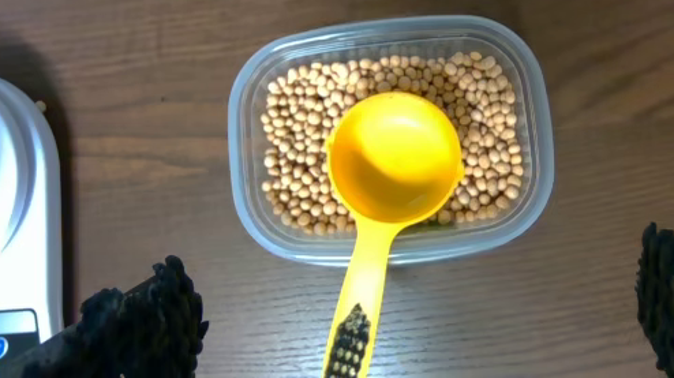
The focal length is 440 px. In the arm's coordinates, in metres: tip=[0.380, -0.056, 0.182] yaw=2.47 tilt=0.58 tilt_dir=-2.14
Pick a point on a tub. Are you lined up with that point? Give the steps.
Tub: pixel (534, 120)
Where the gripper would land: (419, 238)
Gap right in the image ≈ 0.056 m
Gap up in the image ≈ 0.057 m
Image right, in the arm's axes = (cos(yaw), sin(yaw)) = (cos(2.47), sin(2.47)) = (-0.783, 0.622)
Image up, in the arm's axes = (-sin(yaw), cos(yaw)) = (-0.622, -0.783)
Move = gap right · image right + gap up · image up = 0.056 · (-0.783, 0.622) + 0.057 · (-0.622, -0.783) = (-0.079, -0.010) m
Target = tip + move = (0.380, -0.056) + (-0.079, -0.010) = (0.301, -0.066) m
Distance to move = √((-0.079)² + (-0.010)²) = 0.080 m
Lined up (within 0.02 m)? 0.080 ≥ 0.02, so no
